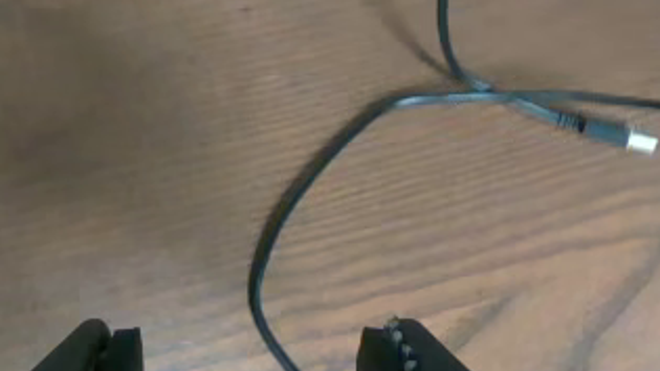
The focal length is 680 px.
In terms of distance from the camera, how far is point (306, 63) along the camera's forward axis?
1.054 ft

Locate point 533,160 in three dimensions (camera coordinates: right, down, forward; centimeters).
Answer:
(9.9, -1.3, 35.1)

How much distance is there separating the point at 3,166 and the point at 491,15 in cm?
25.5

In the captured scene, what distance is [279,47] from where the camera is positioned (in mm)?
318

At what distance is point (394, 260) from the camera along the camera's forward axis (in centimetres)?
31.2

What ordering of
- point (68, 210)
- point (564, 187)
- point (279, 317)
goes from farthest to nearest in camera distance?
point (564, 187)
point (279, 317)
point (68, 210)

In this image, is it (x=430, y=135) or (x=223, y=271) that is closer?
(x=223, y=271)

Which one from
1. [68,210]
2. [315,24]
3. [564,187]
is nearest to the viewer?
[68,210]

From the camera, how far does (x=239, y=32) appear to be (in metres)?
0.31

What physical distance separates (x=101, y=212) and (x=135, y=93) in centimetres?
5.5

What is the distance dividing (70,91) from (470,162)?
0.622ft

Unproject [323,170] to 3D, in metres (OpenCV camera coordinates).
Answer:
(-0.004, -0.007, 0.311)

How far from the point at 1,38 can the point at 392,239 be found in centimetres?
19.3

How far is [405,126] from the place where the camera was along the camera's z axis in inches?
13.02

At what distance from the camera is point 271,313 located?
0.29 m

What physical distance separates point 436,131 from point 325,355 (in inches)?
4.69

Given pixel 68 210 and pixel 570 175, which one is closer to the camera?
pixel 68 210

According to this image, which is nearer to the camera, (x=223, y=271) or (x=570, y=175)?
(x=223, y=271)

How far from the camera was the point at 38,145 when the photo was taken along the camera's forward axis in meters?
0.27

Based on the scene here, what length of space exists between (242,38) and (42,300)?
0.473 ft

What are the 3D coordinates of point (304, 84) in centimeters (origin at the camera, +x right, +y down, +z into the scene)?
(-1.2, -4.7, 31.8)

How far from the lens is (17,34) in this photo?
276mm

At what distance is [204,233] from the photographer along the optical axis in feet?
0.93
